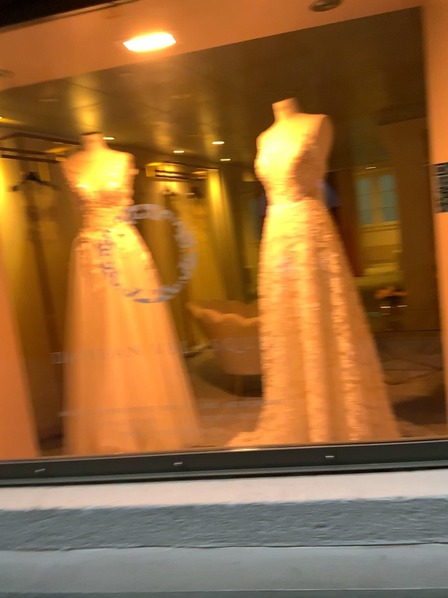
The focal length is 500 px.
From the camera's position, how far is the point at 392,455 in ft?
5.36

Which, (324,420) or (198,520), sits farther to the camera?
(324,420)

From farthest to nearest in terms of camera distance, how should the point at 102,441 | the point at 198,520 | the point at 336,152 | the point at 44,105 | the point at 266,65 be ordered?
the point at 336,152, the point at 44,105, the point at 266,65, the point at 102,441, the point at 198,520

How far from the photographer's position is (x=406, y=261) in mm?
4461

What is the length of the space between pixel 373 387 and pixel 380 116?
9.62 feet

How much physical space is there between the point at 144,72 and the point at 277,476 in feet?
7.33

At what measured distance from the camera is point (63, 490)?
1734mm

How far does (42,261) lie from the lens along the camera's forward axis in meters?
3.54

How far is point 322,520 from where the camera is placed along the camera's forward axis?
1.54m

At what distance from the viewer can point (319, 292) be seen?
90.4 inches

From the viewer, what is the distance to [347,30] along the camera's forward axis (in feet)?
8.27

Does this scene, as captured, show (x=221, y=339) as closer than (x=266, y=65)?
No

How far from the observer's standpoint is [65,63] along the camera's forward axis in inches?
83.7

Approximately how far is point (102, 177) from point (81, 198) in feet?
0.49

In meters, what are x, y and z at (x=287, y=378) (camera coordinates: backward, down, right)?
(-2.39, 0.41, 0.31)

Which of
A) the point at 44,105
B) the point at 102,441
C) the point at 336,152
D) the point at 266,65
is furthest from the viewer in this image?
the point at 336,152

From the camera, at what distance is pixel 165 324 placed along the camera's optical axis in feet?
8.68

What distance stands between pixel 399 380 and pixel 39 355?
8.08 feet

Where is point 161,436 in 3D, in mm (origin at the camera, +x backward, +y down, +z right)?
(-2342, 678, -291)

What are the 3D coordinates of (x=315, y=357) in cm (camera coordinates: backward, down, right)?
(-233, 30, 43)

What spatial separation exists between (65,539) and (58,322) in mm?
1951

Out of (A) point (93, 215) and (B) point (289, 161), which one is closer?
(B) point (289, 161)

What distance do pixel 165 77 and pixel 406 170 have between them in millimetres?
2428
